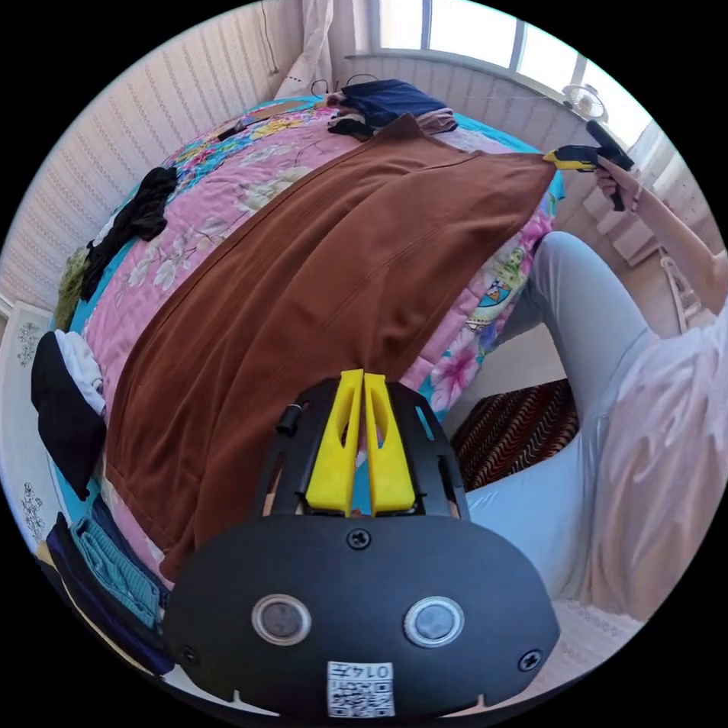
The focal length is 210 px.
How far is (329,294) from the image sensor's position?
0.232 m

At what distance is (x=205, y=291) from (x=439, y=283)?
326 millimetres

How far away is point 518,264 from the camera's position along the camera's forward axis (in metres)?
0.289

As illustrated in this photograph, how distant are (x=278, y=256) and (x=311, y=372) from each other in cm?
18.0

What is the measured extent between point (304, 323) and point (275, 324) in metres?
0.031

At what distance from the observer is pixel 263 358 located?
0.209m

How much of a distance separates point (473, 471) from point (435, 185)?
58.2 centimetres

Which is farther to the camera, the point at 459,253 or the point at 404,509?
the point at 459,253

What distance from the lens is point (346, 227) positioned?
25.0 centimetres

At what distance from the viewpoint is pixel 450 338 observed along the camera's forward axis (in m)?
0.240

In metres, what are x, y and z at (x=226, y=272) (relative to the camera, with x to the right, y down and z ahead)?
(-0.207, -0.139, 0.266)

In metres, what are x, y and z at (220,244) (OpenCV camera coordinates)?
(-0.249, -0.210, 0.290)

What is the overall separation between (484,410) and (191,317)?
68.6 centimetres

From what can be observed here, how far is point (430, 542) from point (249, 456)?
209 millimetres

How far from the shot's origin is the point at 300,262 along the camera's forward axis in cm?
24.5

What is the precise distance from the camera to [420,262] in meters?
0.245

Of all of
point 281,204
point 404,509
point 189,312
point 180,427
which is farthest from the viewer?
point 281,204

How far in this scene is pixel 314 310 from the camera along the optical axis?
22.7 centimetres

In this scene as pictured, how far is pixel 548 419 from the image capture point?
305mm

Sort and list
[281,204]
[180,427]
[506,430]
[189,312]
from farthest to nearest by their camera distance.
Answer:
[506,430]
[281,204]
[189,312]
[180,427]

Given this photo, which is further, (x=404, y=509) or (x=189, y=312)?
(x=189, y=312)

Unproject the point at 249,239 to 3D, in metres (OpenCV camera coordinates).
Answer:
(-0.186, -0.203, 0.287)

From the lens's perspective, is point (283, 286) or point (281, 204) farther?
point (281, 204)
